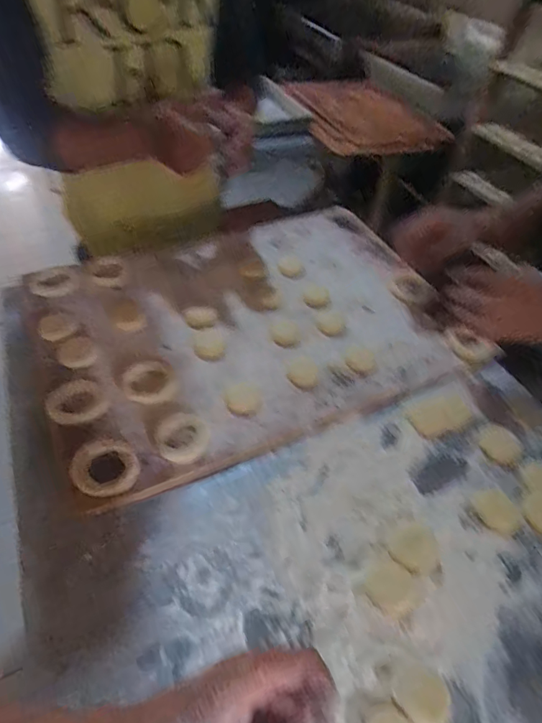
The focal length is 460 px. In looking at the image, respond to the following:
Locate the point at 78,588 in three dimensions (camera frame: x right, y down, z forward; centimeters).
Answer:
(-17.6, 20.7, 41.9)

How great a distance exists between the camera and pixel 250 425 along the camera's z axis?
0.55m

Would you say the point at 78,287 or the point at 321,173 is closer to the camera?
the point at 78,287

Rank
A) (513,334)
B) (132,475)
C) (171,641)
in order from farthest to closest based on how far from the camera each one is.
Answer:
(513,334) → (132,475) → (171,641)

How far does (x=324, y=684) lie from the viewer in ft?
0.86

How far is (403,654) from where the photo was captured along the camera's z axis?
397mm

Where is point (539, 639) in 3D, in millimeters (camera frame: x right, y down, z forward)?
(244, 253, 419)

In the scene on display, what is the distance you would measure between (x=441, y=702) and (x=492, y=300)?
0.43 meters

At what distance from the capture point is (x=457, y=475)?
532 millimetres

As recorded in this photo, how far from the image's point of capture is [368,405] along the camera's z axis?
59.0cm

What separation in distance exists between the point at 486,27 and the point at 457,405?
2.27 metres

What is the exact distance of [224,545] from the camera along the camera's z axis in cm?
45.7

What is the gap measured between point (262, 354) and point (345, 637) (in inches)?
13.74

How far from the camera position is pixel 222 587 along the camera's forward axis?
43.1cm

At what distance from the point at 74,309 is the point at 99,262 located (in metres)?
0.10

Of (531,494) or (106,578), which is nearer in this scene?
(106,578)

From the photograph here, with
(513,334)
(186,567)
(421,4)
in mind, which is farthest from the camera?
(421,4)

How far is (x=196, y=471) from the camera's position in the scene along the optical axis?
50.5cm

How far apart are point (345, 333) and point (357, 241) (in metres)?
0.27

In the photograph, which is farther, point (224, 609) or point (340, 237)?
point (340, 237)

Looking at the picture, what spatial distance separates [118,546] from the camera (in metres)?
0.45

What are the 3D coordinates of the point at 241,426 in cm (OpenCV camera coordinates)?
(-3.5, 7.8, 55.3)

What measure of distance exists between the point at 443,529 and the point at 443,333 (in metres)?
0.31
